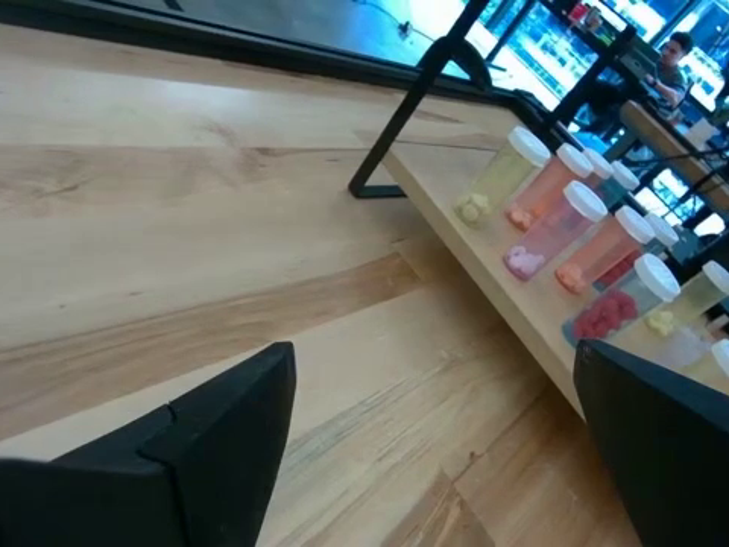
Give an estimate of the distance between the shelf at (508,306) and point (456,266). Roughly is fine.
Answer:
79 mm
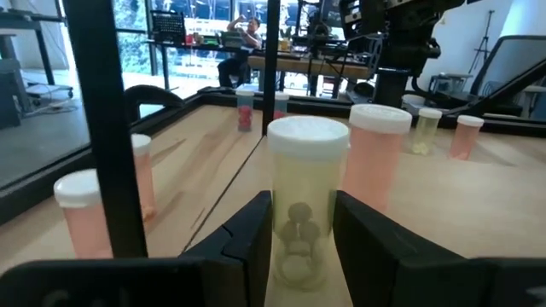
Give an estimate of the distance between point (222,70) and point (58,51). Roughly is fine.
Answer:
1841 mm
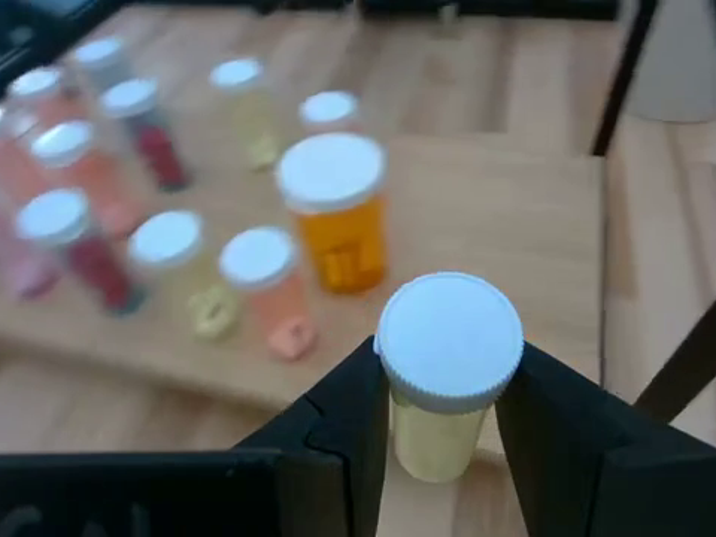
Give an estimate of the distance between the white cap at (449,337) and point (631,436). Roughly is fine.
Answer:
31 mm
